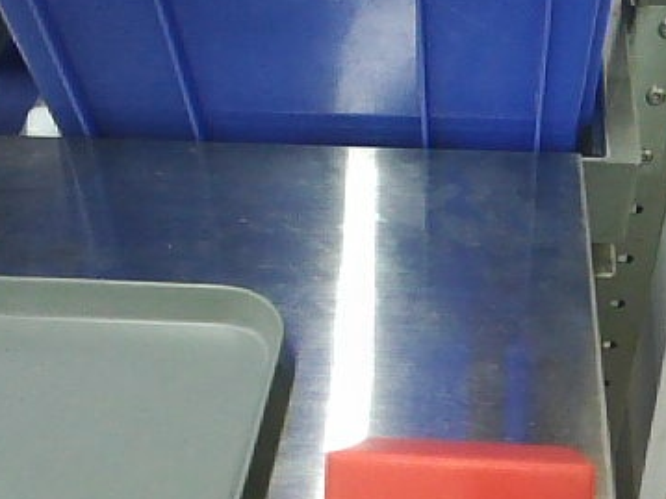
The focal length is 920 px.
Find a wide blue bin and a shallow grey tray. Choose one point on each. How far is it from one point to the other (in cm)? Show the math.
Wide blue bin: at (440, 32), depth ~ 50.2 cm
Shallow grey tray: at (56, 431), depth ~ 37.2 cm
Difference across the image ~ 25.4 cm
Depth difference = 50.2 - 37.2 = 13.0 cm
Total distance = sqrt(difference across the image**2 + depth difference**2) = sqrt(25.4**2 + 13.0**2) = 28.5 cm
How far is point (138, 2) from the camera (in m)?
0.491
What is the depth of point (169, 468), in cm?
36.0
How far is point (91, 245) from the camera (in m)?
0.475
